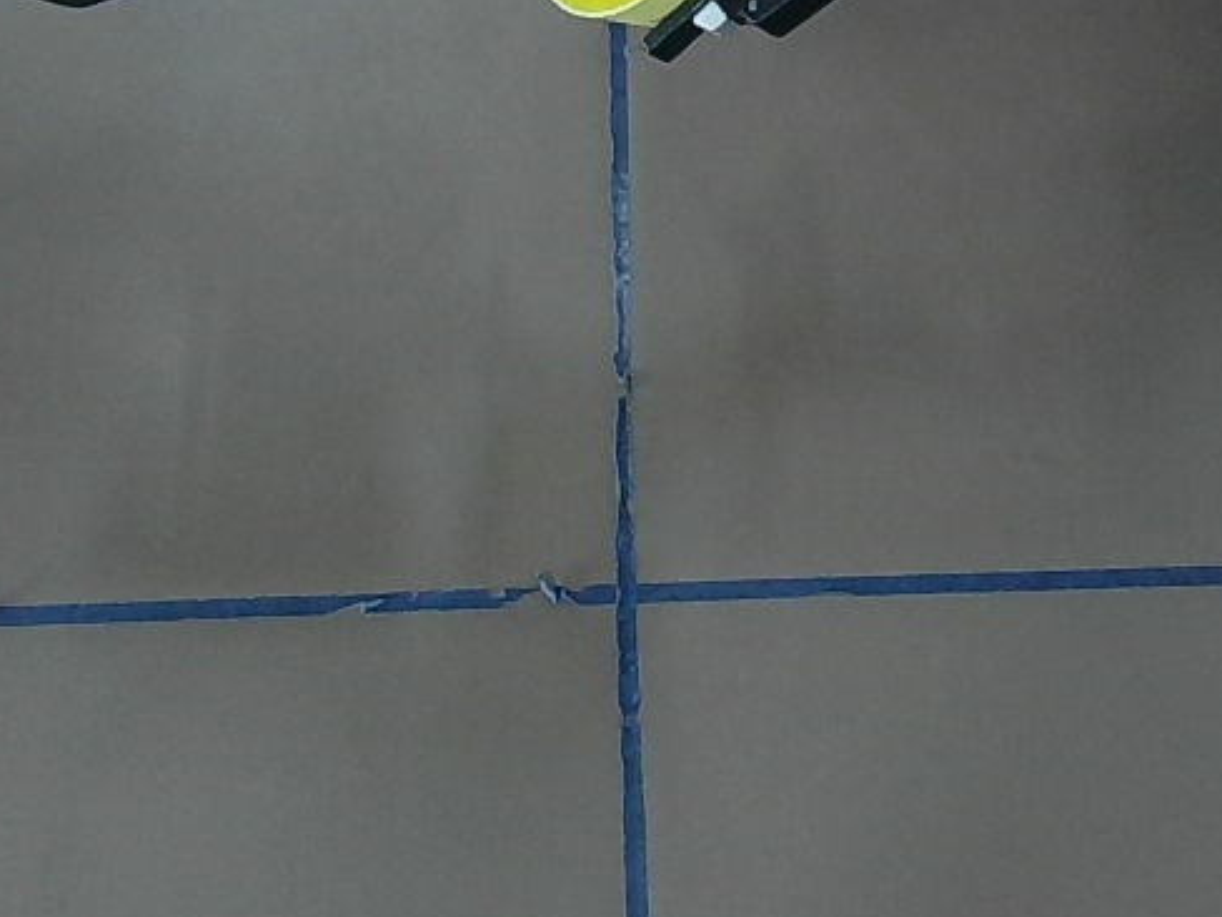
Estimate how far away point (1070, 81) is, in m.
0.970
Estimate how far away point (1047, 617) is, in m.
0.843
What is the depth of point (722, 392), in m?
0.882
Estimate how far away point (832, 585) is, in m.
0.841
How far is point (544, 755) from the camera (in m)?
0.799
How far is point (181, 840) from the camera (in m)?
0.780
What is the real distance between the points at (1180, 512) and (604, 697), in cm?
30.0
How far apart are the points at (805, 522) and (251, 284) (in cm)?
31.1
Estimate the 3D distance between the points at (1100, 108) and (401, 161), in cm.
38.5
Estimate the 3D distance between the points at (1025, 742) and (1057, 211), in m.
0.291
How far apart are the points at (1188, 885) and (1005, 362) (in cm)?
27.1
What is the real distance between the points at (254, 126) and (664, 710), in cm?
38.8
